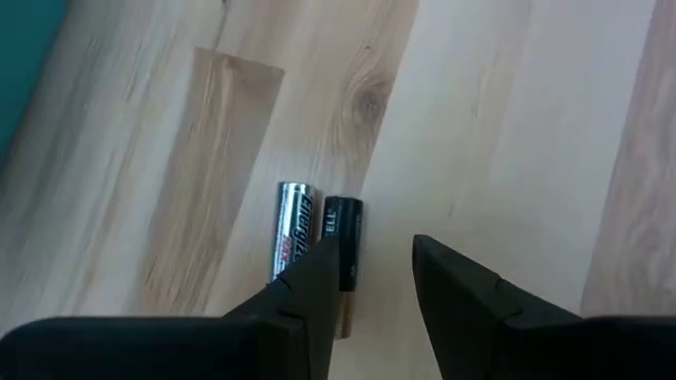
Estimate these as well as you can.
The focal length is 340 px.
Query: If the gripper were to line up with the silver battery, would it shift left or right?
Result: left
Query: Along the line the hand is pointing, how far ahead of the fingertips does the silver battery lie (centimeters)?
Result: 1.3 centimeters
